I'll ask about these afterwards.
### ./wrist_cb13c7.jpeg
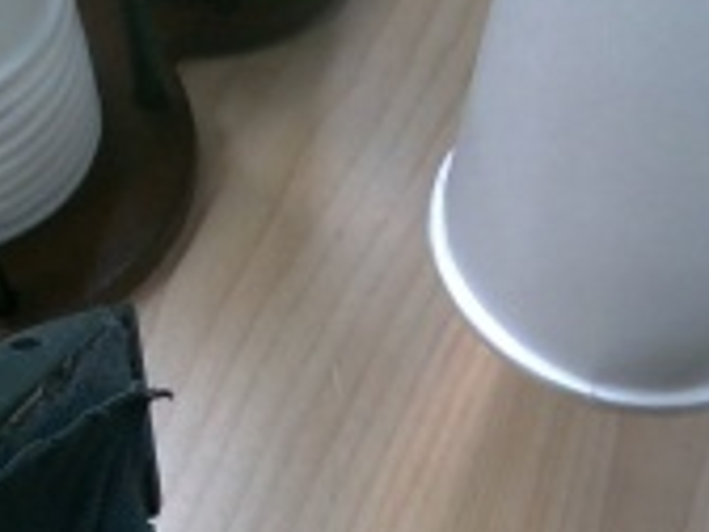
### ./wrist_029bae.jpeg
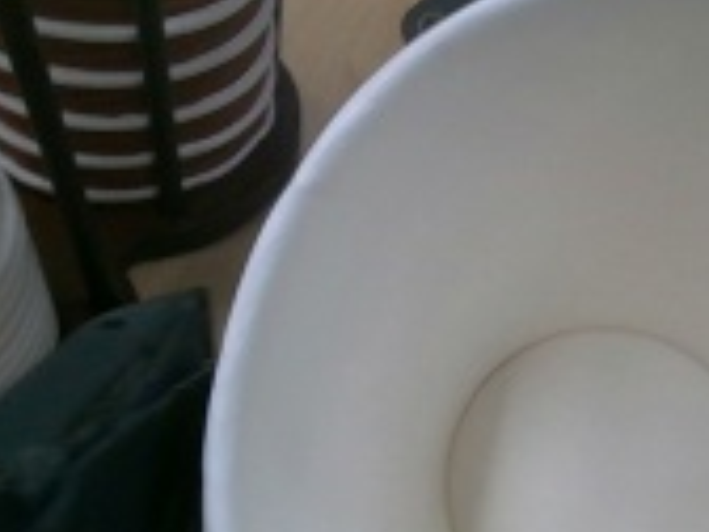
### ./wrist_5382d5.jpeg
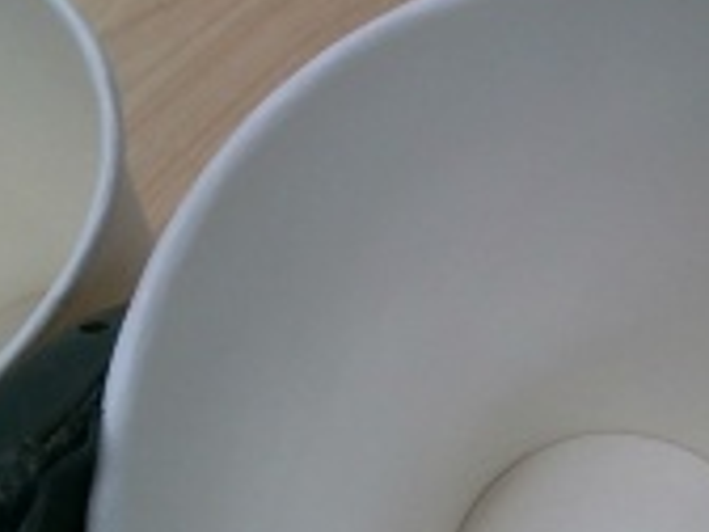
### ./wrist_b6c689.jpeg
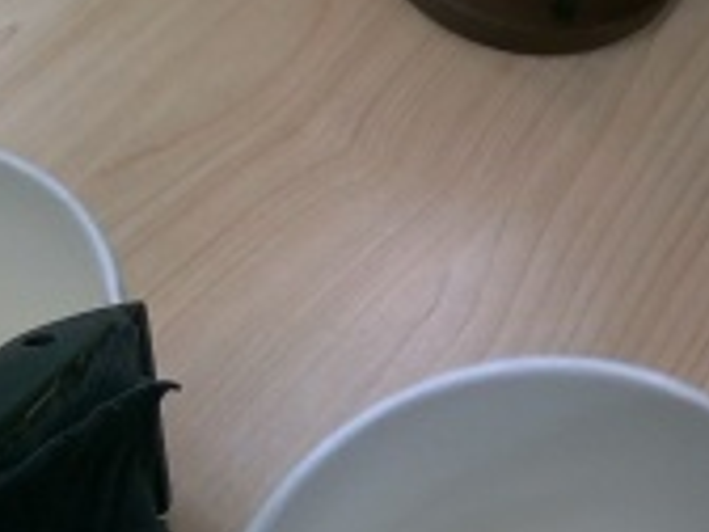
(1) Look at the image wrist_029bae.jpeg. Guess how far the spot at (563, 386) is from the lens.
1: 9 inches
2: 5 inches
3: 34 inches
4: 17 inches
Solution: 2: 5 inches
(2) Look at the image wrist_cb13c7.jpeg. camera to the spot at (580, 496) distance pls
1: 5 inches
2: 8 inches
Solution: 2: 8 inches
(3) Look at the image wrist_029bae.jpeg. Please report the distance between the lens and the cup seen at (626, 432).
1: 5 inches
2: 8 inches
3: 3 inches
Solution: 1: 5 inches
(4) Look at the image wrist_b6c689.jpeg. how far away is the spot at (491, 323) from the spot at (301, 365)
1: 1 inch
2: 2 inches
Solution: 2: 2 inches
